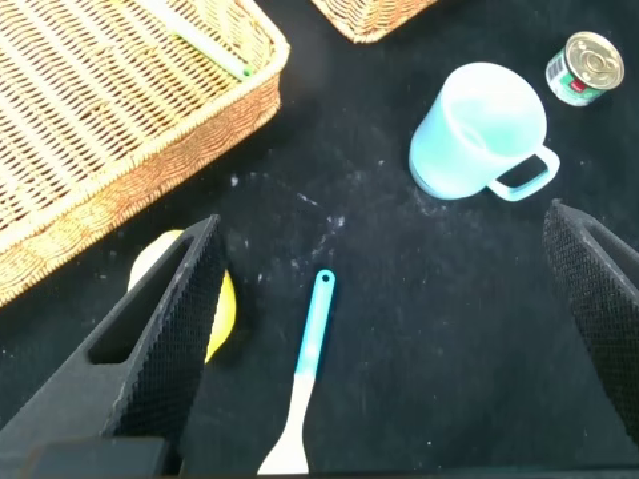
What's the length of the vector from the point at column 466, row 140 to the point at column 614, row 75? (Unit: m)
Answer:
0.243m.
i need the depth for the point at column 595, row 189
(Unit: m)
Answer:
0.401m.
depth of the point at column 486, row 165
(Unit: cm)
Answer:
29.4cm.
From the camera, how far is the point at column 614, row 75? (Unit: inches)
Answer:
15.7in.
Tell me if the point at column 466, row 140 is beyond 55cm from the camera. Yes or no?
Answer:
No.
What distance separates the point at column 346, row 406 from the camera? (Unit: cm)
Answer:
31.2cm.
